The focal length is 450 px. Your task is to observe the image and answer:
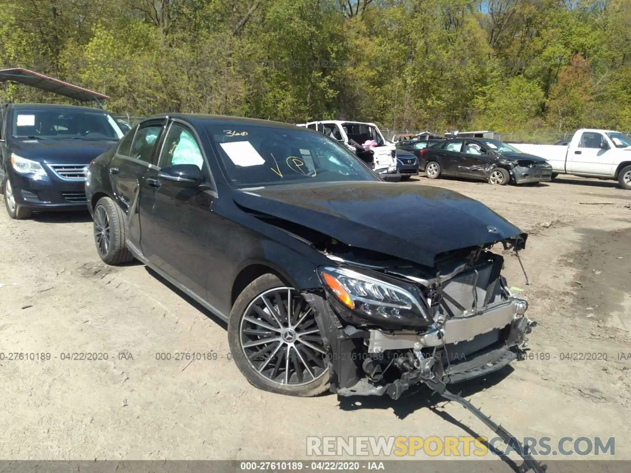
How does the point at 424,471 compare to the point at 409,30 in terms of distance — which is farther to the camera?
the point at 409,30

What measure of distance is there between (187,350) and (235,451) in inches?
47.0

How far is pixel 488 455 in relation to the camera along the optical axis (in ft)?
8.31

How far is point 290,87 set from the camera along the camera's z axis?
96.3 feet

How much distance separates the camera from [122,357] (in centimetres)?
341

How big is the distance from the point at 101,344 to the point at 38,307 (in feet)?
3.51

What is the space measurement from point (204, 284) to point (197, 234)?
391 millimetres

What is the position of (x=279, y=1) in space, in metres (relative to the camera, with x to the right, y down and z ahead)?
(-2.14, -14.13, 26.92)

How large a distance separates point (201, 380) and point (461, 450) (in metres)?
1.75

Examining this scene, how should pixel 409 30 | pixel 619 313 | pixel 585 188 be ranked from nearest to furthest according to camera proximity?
pixel 619 313, pixel 585 188, pixel 409 30

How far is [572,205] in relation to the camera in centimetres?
1123

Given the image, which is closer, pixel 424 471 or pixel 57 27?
pixel 424 471

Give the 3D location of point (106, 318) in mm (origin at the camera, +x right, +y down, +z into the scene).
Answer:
(-1873, 734, 4031)

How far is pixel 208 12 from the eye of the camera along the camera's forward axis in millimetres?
26047

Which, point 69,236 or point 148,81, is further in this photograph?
point 148,81

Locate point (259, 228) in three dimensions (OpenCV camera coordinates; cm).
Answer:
(-36, -5, 293)

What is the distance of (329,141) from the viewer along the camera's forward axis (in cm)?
450

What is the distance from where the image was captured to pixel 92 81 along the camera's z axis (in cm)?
2483

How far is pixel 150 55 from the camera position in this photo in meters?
25.3

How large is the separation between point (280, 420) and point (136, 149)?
10.8 ft

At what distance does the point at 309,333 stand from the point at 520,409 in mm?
1495

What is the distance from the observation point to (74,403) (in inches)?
113

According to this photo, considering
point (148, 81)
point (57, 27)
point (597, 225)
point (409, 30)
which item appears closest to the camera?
point (597, 225)
